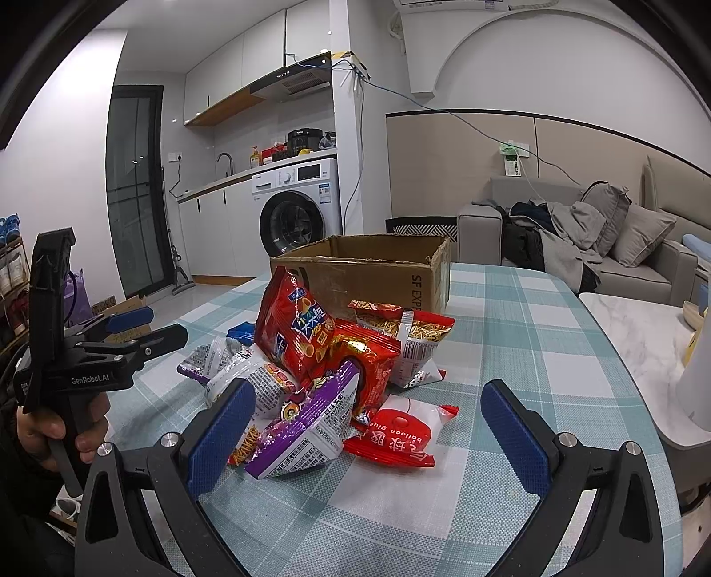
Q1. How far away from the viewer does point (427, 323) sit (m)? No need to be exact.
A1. approx. 0.26 m

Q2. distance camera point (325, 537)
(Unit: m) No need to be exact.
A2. approx. 0.14 m

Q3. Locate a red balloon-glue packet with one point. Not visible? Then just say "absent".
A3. (395, 436)

